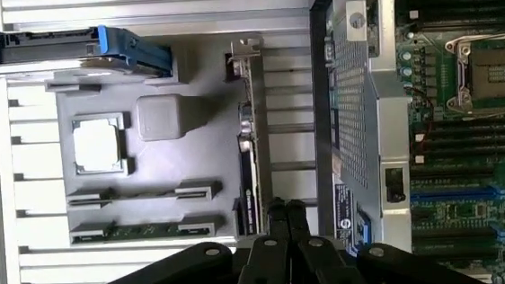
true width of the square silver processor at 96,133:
4.8 cm
